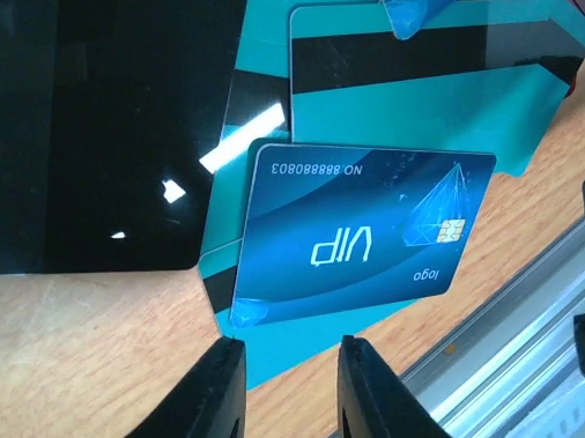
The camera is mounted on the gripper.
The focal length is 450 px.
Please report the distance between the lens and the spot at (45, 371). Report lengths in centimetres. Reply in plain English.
In this image, the depth of the spot at (45, 371) is roughly 10.8 cm.

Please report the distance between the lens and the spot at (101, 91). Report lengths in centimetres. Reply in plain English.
In this image, the depth of the spot at (101, 91) is roughly 8.7 cm.

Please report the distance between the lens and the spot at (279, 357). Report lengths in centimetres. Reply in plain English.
In this image, the depth of the spot at (279, 357) is roughly 14.2 cm.

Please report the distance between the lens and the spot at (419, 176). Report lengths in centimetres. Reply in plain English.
In this image, the depth of the spot at (419, 176) is roughly 13.5 cm.

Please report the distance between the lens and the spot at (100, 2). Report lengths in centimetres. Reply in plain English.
In this image, the depth of the spot at (100, 2) is roughly 8.0 cm.

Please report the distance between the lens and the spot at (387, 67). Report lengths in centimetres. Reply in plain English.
In this image, the depth of the spot at (387, 67) is roughly 11.4 cm.

